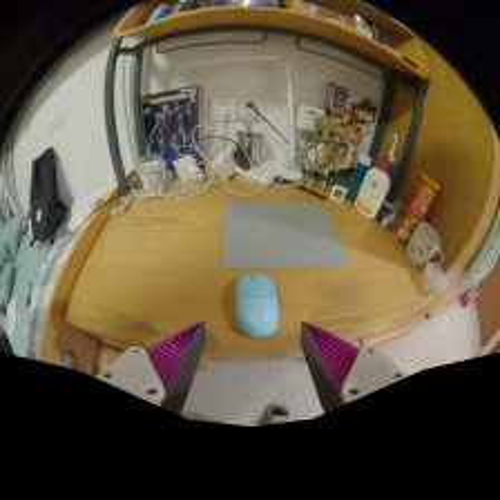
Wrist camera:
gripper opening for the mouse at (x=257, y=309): 0.058 m
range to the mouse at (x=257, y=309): 0.266 m
